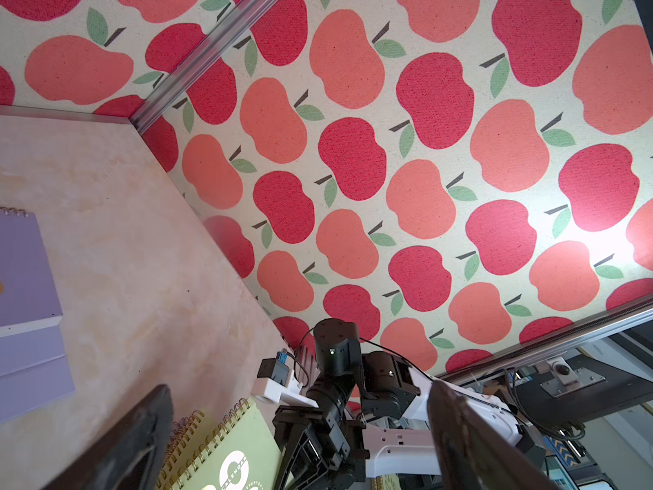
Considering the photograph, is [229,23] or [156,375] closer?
[156,375]

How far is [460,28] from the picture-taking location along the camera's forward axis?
576mm

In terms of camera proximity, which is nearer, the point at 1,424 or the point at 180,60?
the point at 1,424

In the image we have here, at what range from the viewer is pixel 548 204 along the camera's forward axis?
2.228ft

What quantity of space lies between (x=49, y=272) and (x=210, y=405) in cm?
28.9

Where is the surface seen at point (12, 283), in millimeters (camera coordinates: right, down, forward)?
(-339, 39, 258)

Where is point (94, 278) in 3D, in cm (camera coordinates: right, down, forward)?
(-32.6, 4.4, 34.9)

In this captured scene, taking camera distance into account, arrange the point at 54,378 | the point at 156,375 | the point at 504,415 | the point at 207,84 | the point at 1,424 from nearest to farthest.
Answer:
the point at 1,424, the point at 54,378, the point at 156,375, the point at 504,415, the point at 207,84

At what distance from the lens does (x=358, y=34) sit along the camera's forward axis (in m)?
0.58

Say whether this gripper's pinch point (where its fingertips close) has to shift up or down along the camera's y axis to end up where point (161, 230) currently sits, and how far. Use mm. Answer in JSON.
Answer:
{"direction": "up", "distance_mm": 76}

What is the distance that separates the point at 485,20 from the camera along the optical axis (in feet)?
1.87

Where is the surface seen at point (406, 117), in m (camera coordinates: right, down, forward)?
(0.173, -0.265, 0.629)

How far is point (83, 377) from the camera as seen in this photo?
0.948ft

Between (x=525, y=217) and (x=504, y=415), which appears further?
(x=525, y=217)

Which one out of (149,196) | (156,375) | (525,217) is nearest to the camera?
(156,375)

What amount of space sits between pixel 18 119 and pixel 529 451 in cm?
87.7

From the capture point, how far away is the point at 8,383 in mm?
232

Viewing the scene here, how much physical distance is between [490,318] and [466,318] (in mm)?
58

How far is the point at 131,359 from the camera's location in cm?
34.5

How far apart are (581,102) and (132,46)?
2.883 feet

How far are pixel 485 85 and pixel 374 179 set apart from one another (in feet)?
0.91

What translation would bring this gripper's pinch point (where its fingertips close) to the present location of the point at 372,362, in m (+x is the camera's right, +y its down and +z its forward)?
(0.073, 0.107, 0.303)

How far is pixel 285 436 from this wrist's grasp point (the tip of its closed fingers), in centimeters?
28.1

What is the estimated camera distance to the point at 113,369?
1.052ft

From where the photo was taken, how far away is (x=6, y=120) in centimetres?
33.3

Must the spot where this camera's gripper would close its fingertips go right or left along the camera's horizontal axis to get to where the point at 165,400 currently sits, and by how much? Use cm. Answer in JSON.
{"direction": "left", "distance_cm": 4.2}

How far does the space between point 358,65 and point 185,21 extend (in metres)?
0.36
